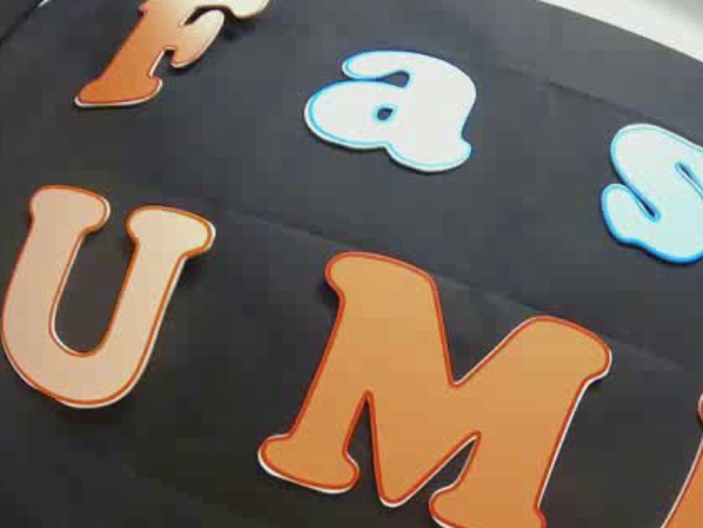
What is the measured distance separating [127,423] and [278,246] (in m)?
0.340

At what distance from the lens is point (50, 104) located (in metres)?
0.791

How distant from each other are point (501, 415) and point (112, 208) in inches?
25.02

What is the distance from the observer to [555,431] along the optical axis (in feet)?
2.081

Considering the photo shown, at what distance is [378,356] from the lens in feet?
2.172

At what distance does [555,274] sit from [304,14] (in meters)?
0.627

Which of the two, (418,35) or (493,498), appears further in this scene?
(418,35)

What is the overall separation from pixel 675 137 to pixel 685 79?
19.0 cm

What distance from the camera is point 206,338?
2.228 ft

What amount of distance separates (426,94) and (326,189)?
235 millimetres

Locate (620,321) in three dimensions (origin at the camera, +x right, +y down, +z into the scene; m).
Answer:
(0.371, 0.076, 0.669)

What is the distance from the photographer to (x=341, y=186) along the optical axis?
729 mm

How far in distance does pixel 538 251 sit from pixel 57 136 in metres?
0.771

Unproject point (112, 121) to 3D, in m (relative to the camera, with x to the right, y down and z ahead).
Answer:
(-0.375, -0.276, 0.775)

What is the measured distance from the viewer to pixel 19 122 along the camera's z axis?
784 millimetres

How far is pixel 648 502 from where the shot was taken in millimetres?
595

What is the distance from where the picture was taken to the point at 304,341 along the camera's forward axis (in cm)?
67.3

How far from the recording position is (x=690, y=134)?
775mm

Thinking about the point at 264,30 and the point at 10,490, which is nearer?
the point at 10,490

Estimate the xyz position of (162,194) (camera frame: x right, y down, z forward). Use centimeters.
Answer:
(-26.7, -12.1, 73.1)
